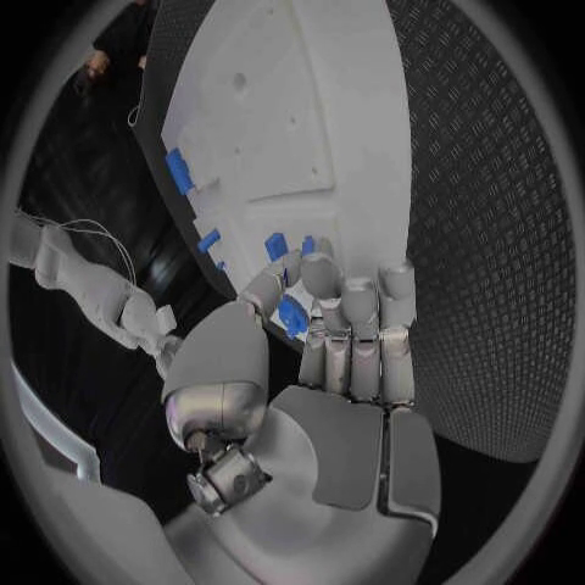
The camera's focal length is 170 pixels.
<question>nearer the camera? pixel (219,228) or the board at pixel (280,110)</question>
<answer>board at pixel (280,110)</answer>
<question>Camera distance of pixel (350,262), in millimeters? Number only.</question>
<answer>140</answer>
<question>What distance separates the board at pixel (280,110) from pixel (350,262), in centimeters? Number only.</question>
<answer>11</answer>
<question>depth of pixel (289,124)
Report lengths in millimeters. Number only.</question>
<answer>91</answer>
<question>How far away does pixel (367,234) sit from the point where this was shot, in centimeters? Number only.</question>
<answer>11</answer>
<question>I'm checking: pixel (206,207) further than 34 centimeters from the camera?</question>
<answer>No</answer>
